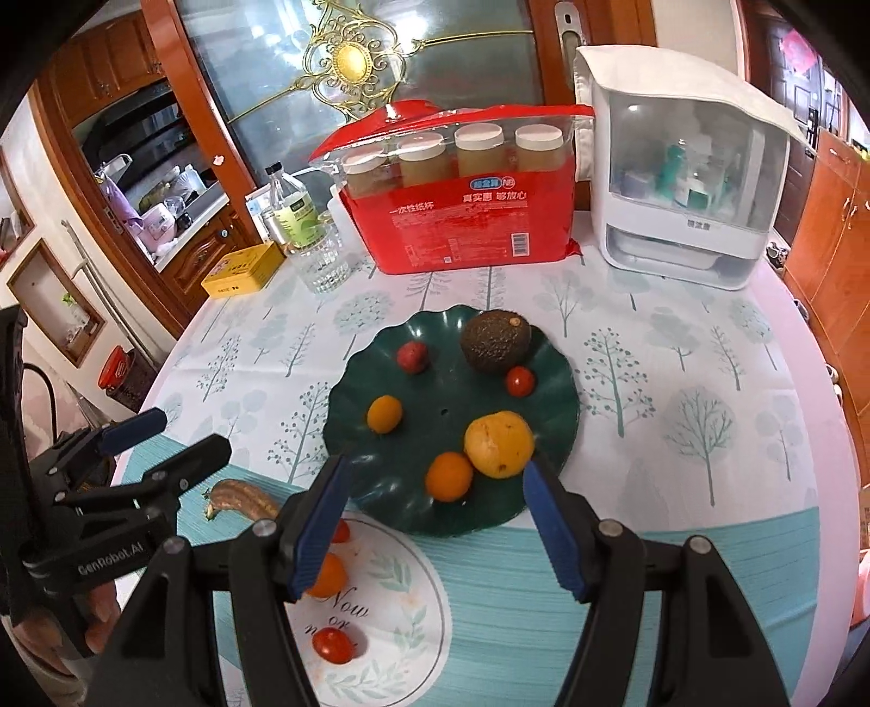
> If someone viewed this photo upside down, would the avocado look lower than the cherry tomato at (x=330, y=644) to them?
Yes.
> Ranking the objects by how close they appear to the image's bottom edge, closest first, does the cherry tomato at (x=330, y=644) rank above the avocado?
Yes.
